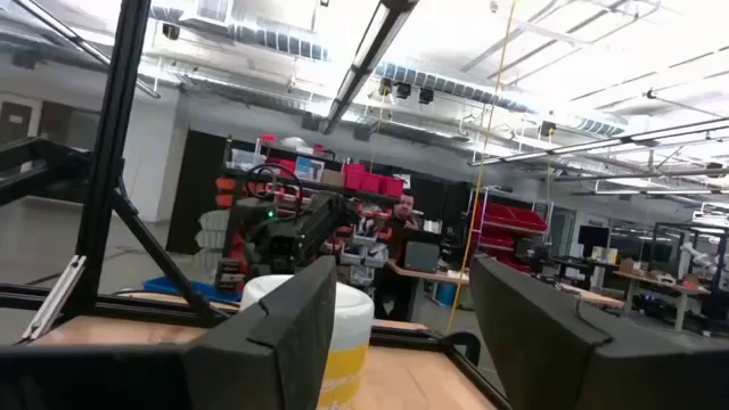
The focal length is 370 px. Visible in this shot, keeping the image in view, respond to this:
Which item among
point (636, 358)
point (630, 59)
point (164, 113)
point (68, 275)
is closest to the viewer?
point (636, 358)

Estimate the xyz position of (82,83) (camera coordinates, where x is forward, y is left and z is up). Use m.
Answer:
(4.579, 3.566, 1.552)

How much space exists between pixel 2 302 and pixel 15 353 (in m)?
0.861

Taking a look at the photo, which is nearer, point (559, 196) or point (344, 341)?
point (344, 341)

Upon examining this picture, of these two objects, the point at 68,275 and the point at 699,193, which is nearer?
the point at 68,275

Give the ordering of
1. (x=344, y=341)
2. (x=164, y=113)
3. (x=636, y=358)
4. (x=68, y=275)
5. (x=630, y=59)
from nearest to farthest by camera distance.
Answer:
(x=636, y=358), (x=344, y=341), (x=68, y=275), (x=630, y=59), (x=164, y=113)

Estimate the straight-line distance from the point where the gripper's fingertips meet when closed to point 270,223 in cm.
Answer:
54.3

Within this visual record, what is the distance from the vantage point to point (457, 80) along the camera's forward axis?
13.218ft

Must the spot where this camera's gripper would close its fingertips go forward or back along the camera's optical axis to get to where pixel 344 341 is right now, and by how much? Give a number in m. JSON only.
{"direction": "forward", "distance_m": 0.143}

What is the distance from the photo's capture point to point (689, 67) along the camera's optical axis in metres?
3.626

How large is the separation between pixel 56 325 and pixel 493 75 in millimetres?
4428

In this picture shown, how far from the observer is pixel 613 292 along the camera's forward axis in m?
5.595

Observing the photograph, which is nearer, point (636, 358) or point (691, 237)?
point (636, 358)

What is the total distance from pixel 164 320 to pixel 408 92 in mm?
4471

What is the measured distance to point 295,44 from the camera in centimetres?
374.5

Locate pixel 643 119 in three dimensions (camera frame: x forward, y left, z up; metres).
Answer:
(4.519, -3.433, 1.093)

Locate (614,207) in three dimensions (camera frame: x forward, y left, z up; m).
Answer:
(5.711, -3.885, -0.012)

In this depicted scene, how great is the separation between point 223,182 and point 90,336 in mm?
2293

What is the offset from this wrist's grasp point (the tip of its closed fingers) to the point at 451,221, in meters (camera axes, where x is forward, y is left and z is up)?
(4.970, -1.167, -0.180)

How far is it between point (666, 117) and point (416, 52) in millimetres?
3242

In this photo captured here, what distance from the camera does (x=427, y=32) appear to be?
142.83 inches

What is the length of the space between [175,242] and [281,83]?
2357 mm

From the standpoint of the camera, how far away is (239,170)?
276.5 centimetres

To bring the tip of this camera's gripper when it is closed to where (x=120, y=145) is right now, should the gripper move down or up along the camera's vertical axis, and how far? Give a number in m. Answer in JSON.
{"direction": "up", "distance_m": 0.133}

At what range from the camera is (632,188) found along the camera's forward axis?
5.650 m

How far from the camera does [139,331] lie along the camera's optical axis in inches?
25.04

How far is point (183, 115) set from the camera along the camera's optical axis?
16.572ft
